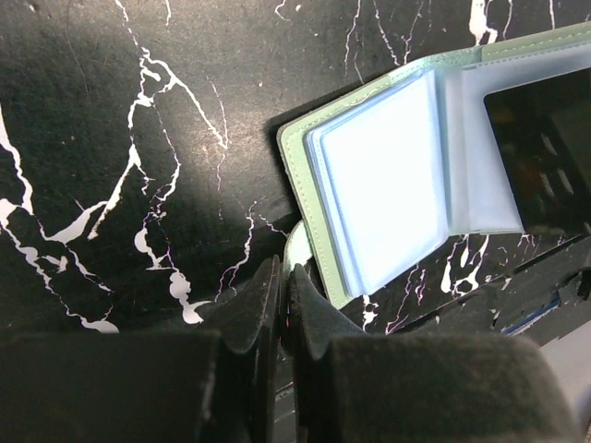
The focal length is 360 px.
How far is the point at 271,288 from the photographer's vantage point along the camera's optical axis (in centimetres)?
11.2

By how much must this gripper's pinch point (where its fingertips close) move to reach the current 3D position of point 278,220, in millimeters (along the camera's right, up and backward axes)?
(-3, 21, -10)

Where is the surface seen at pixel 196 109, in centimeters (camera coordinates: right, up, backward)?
(-3.2, 4.0, -12.6)

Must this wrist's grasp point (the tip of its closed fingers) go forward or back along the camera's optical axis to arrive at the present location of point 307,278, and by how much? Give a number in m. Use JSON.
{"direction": "back", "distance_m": 0.026}

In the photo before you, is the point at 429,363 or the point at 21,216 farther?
the point at 21,216

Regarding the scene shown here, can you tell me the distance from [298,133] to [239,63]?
33 millimetres

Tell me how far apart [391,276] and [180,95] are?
13.3cm

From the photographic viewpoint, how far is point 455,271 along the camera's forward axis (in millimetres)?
240

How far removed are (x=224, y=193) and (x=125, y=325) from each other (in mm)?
67

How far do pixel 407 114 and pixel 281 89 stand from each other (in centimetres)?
6.0

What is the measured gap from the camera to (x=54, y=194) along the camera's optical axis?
11.6cm

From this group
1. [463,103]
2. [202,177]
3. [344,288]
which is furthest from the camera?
[344,288]

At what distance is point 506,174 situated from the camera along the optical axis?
6.69 inches

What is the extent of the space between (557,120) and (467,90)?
3.7 cm

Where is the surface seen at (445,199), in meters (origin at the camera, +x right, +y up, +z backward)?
(0.083, 0.013, -0.191)

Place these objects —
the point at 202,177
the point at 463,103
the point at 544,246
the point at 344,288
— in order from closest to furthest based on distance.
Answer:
the point at 202,177, the point at 463,103, the point at 344,288, the point at 544,246

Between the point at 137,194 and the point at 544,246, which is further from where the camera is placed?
the point at 544,246

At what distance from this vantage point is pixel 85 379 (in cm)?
3.1

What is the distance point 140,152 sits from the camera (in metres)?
0.123

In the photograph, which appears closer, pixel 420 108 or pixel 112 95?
pixel 112 95

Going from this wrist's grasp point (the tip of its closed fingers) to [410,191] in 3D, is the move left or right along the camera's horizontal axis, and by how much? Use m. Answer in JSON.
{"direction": "right", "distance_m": 0.061}

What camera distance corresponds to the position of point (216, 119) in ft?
0.429

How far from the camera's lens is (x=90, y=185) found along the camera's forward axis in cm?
12.0

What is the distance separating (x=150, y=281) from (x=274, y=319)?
71 mm

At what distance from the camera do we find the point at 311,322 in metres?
0.085

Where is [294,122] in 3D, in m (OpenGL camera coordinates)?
(0.002, 0.040, -0.141)

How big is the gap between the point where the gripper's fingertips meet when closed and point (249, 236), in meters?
0.021
